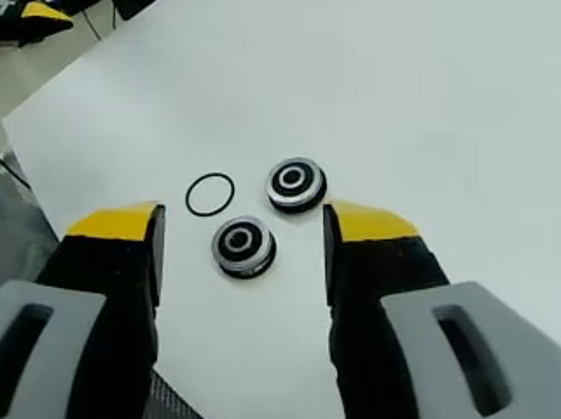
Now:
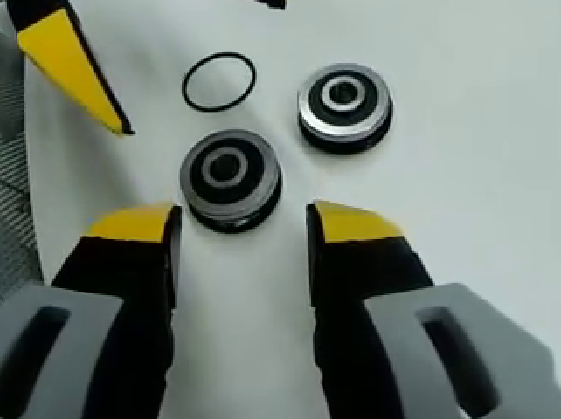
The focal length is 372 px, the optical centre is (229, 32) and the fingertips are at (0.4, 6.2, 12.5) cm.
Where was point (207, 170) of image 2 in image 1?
[228, 243]
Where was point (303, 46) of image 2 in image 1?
[252, 148]
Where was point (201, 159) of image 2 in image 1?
[223, 238]
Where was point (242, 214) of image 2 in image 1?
[256, 263]
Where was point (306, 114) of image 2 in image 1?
[274, 195]
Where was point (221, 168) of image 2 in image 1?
[236, 240]
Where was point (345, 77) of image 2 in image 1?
[290, 167]
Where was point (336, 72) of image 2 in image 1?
[283, 166]
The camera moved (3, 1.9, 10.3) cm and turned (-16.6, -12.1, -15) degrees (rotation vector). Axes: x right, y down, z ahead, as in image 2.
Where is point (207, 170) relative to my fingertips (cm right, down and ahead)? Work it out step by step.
Same point in image 1: (228, 243)
Lens distortion: too large to triangulate
Estimated depth ≈ 14.4 cm
Right of the camera ≈ -0.9 cm
Down from the camera ≈ 5.6 cm
Offset = (right, down, depth) - fingertips = (-0.9, 5.6, 14.4) - (0.4, 6.2, 12.5) = (-1.3, -0.6, 1.9) cm
Would the fingertips close on that exact spot? no
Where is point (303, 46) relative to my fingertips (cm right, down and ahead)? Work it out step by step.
Same point in image 1: (252, 148)
Lens distortion: too large to triangulate
Estimated depth ≈ 21.4 cm
Right of the camera = (x - centre x) × depth / focal length = (303 - 229) × 21.4 / 372 = 4.3 cm
Down from the camera = (y - centre y) × depth / focal length = (46 - 32) × 21.4 / 372 = 0.8 cm
Offset = (right, down, depth) - fingertips = (4.3, 0.8, 21.4) - (0.4, 6.2, 12.5) = (3.9, -5.4, 8.9) cm
Would the fingertips close on that exact spot? no
